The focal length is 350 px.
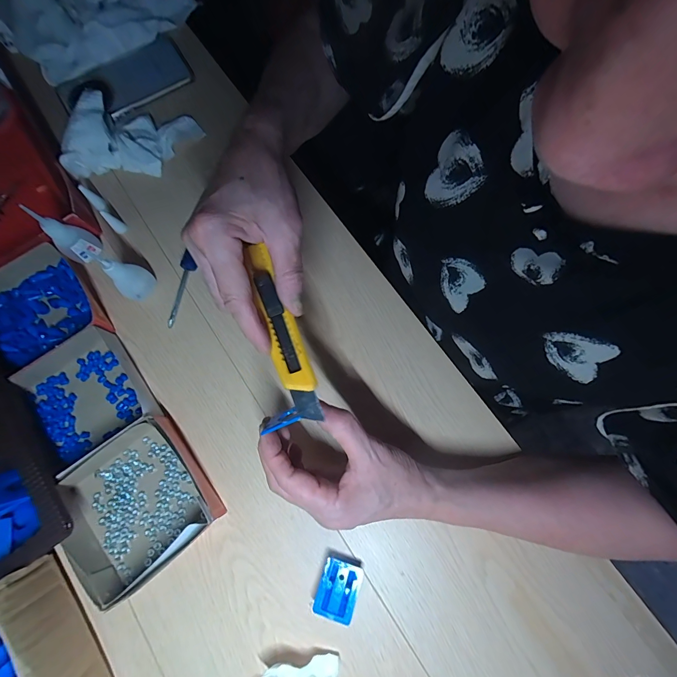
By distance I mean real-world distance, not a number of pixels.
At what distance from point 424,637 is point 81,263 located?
1.708 ft

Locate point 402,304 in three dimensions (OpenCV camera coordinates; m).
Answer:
(0.072, -0.039, 0.396)

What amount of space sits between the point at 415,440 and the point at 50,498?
13.34 inches

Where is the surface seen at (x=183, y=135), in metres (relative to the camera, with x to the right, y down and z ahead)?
(-0.200, -0.261, 0.449)

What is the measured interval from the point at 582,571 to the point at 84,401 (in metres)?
0.520

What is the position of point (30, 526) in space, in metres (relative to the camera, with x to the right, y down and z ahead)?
(-0.284, 0.173, 0.322)

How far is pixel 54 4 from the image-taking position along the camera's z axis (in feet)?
1.502

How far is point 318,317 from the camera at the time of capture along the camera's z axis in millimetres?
388

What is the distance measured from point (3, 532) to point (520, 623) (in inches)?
18.54

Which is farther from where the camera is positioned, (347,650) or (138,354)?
(138,354)

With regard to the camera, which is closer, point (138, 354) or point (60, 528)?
point (60, 528)

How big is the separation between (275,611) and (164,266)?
1.246 feet

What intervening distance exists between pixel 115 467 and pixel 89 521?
0.053m

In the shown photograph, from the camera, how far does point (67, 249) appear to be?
383 millimetres

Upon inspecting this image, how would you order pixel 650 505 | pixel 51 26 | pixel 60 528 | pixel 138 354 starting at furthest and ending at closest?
pixel 51 26 > pixel 138 354 > pixel 60 528 > pixel 650 505

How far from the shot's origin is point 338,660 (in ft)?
1.012

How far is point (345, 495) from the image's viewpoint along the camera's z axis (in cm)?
26.4

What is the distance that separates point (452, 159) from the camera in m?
0.254

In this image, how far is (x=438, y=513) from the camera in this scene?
0.284 meters

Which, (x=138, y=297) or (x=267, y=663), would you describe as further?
(x=138, y=297)

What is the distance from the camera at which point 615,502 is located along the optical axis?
0.271 m

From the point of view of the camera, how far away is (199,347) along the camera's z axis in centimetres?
38.6

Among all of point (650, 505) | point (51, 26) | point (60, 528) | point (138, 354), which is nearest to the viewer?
point (650, 505)
